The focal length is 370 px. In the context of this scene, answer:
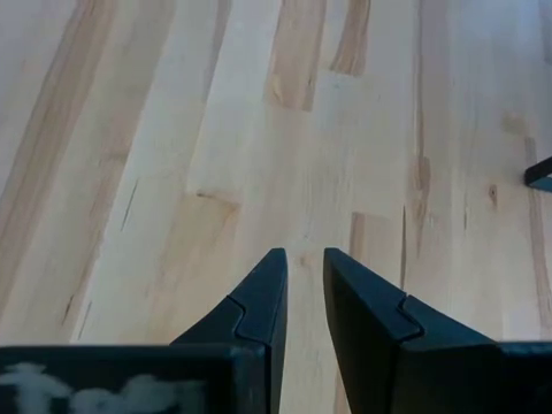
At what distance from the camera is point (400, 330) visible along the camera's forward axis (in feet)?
0.20

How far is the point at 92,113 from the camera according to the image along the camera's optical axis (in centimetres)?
28.4

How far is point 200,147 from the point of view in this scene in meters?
0.29

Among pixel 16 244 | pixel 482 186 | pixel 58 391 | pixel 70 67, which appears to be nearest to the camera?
pixel 58 391

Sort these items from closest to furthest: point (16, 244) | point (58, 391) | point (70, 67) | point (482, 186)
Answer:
1. point (58, 391)
2. point (16, 244)
3. point (70, 67)
4. point (482, 186)

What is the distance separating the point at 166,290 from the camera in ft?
0.84

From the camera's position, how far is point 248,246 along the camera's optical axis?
0.899 feet

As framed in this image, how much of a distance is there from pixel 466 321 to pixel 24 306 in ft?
1.02

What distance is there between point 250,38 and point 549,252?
12.56 inches

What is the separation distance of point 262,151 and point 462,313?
0.657 ft

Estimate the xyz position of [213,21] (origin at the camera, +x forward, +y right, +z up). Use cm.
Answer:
(32.9, -5.5, 16.5)

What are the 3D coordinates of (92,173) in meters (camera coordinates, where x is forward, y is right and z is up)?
(0.270, -0.132, 0.025)

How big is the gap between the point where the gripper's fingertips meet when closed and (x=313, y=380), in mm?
176

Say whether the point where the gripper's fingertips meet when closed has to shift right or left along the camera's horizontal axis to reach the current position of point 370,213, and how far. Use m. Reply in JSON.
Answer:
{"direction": "right", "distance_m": 0.065}

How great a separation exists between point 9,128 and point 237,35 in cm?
19.4

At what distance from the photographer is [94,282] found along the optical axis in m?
0.25

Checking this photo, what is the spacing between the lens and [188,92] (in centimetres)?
30.3

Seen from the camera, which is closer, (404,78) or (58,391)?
(58,391)

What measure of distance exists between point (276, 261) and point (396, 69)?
31.2 centimetres

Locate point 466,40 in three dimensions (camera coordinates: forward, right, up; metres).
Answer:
(0.376, 0.194, 0.169)

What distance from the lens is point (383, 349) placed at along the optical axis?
64mm

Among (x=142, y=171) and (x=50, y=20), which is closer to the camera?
(x=142, y=171)

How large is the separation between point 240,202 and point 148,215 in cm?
6.7

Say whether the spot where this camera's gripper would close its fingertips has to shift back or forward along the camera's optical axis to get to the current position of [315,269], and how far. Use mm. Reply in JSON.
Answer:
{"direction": "forward", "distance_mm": 168}

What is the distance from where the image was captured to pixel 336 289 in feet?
0.29

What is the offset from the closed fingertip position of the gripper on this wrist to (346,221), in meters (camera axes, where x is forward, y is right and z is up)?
(0.184, 0.044, 0.007)

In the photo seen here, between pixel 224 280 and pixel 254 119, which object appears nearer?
pixel 224 280
